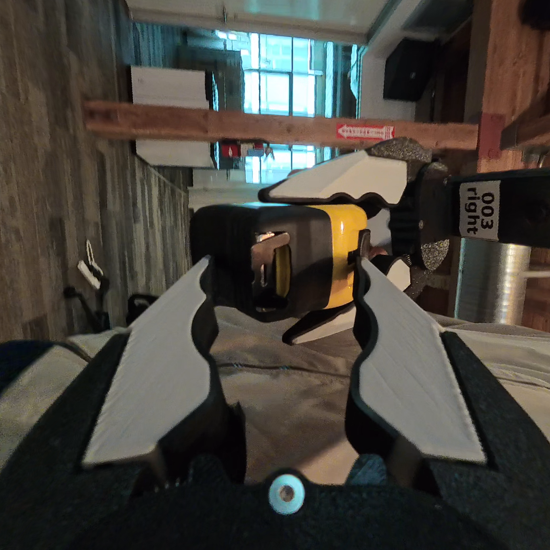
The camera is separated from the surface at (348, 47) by 420 centimetres.
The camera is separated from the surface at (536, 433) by 6 centimetres.
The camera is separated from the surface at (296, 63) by 491 centimetres.
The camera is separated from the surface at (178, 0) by 305 centimetres.
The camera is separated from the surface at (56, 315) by 180 centimetres.
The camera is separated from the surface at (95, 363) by 8 centimetres.
